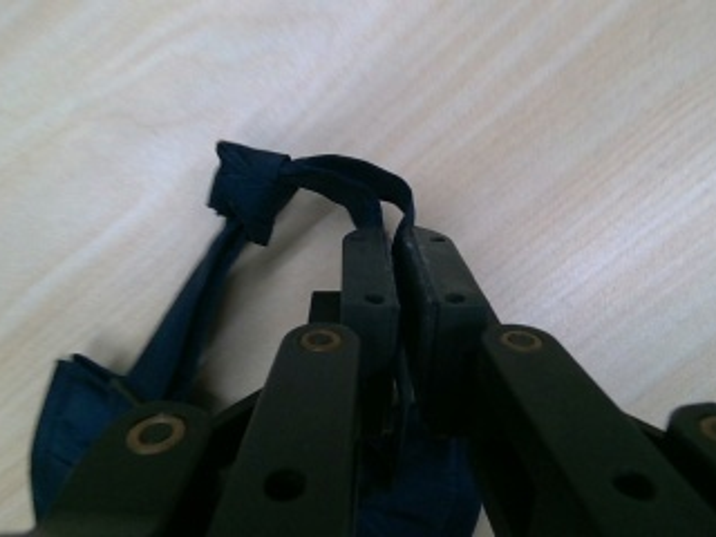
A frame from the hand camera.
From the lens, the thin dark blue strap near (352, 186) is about 4.1 inches away.
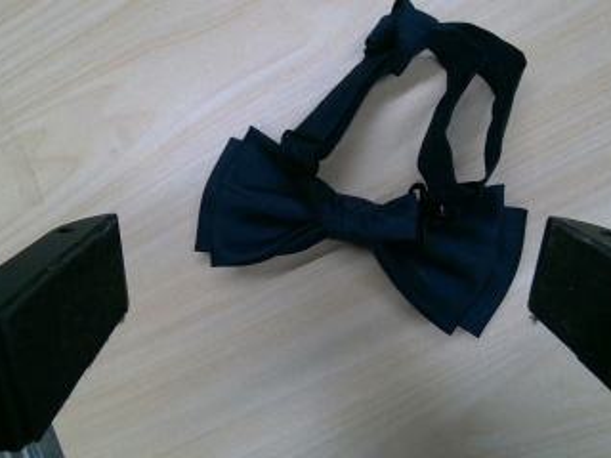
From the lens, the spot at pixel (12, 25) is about 7.5 inches away.
